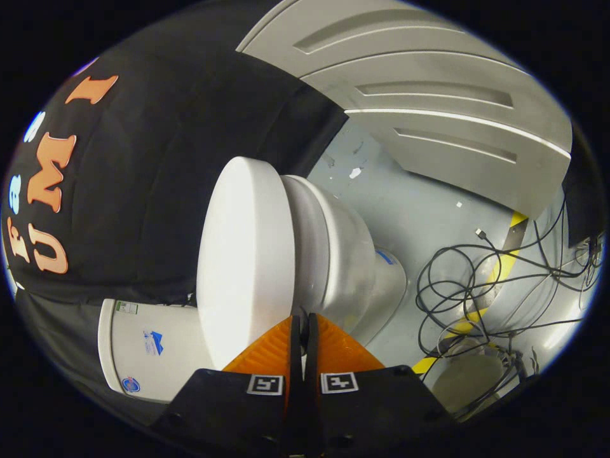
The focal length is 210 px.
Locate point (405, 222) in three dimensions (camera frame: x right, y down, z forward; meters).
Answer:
(0.281, -0.024, 0.534)

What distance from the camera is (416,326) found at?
41.7 cm

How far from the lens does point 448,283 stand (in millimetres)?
389

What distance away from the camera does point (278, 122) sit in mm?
799

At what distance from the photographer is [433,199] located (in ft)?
1.59

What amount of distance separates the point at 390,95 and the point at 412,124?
72 mm

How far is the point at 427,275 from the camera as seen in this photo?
1.457 feet

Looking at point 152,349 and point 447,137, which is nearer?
point 447,137

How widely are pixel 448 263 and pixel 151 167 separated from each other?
1029 mm

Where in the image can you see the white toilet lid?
(246,261)

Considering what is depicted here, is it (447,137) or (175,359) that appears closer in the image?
(447,137)

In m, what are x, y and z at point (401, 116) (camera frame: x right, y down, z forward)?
(0.148, -0.199, 0.250)

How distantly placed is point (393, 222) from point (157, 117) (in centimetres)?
92.2

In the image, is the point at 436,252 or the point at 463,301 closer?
the point at 463,301

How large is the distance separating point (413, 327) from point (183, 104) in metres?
1.11

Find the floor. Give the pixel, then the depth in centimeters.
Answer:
[418,210], 51.2 centimeters

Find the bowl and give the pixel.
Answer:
(335, 254)

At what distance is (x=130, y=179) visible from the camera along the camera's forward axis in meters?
0.58

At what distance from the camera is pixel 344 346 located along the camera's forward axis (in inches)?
3.69

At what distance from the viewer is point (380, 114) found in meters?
0.28
